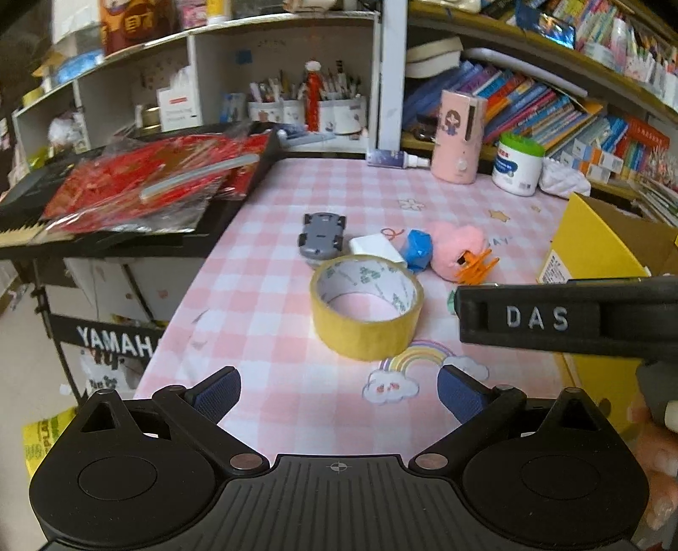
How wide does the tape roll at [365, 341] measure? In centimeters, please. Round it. 9
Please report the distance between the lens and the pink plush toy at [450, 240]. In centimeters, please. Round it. 30
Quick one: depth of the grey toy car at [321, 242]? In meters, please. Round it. 0.30
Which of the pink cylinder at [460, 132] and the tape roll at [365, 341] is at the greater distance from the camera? pink cylinder
